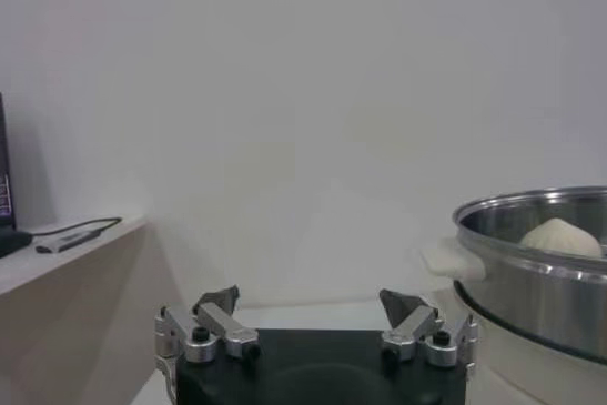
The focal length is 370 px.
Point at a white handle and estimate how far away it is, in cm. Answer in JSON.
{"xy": [448, 259], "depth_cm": 33.0}
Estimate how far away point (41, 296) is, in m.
0.777
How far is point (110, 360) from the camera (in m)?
0.790
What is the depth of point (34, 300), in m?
0.781
